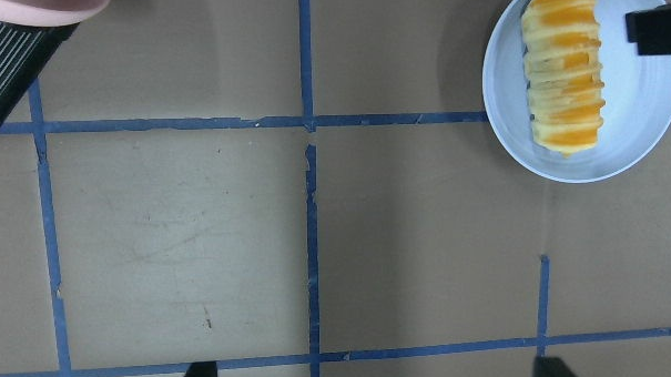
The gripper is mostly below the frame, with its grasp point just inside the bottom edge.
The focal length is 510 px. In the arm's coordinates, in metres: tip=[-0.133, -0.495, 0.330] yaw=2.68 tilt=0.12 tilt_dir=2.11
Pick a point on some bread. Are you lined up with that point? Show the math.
Bread: pixel (561, 29)
Spot straight below the gripper: (307, 187)
Offset right in the picture ≈ 0.220 m
Offset up in the picture ≈ 0.141 m
Picture right, in the arm's axes = (cos(yaw), sin(yaw)) = (cos(2.68), sin(2.68)) = (-0.895, 0.445)
Picture up, in the arm's axes = (-sin(yaw), cos(yaw)) = (-0.445, -0.895)
Move = offset right × picture right + offset up × picture up = 0.220 × (-0.895, 0.445) + 0.141 × (-0.445, -0.895) = (-0.260, -0.028) m
Goal = tip + move = (-0.133, -0.495) + (-0.260, -0.028) = (-0.393, -0.523) m
Distance to move = √((-0.260)² + (-0.028)²) = 0.262 m
Lined up (within 0.02 m)? 0.262 ≥ 0.02, so no
